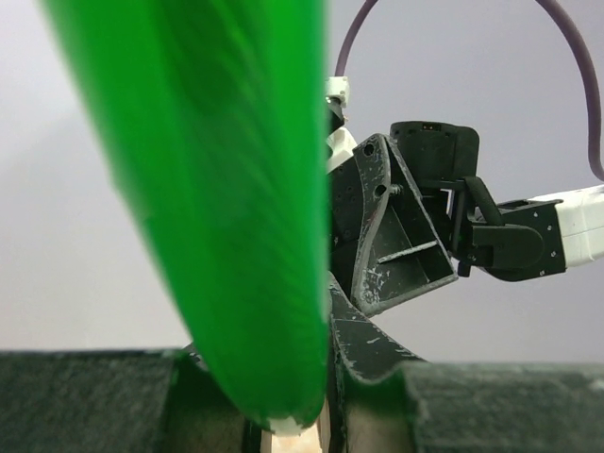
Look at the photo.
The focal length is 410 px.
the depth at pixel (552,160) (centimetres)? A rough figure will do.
~65 cm

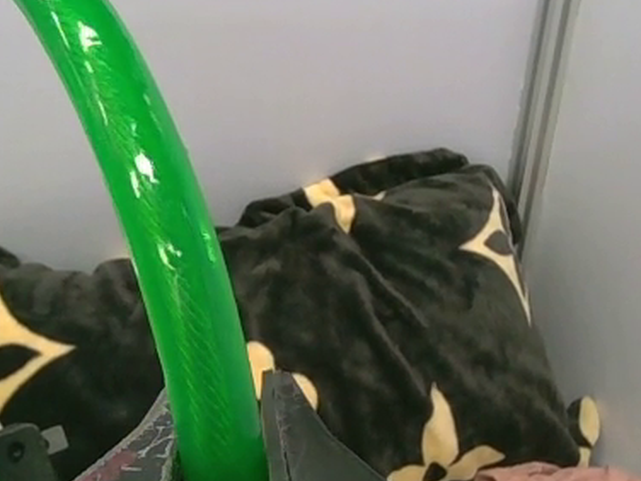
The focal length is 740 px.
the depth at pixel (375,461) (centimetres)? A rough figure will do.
~65 cm

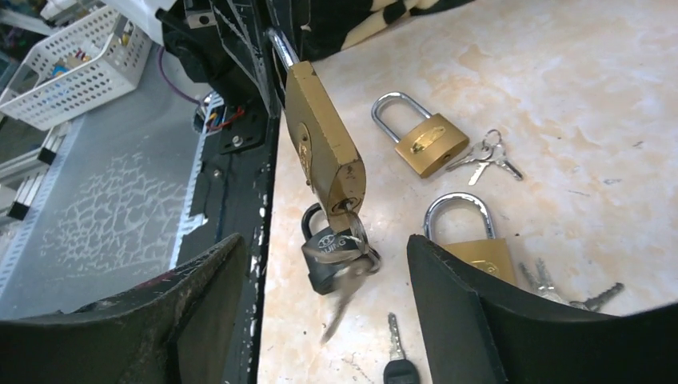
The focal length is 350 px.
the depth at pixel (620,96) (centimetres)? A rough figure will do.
~29 cm

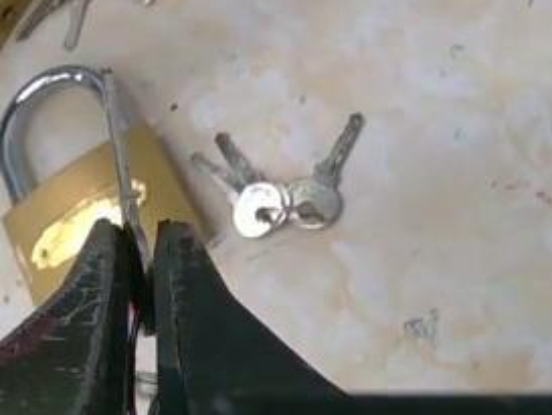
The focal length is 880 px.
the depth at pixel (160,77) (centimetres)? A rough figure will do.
~33 cm

